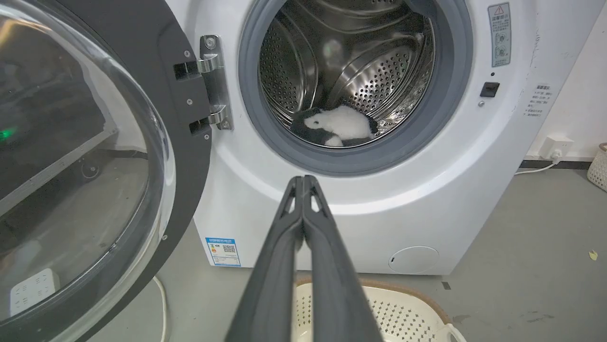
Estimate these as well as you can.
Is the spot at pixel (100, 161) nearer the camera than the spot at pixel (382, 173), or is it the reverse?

the spot at pixel (100, 161)

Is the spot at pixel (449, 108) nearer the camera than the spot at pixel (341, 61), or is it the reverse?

the spot at pixel (449, 108)

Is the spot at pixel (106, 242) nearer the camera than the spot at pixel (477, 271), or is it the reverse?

the spot at pixel (106, 242)

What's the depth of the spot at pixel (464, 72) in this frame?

about 32.4cm

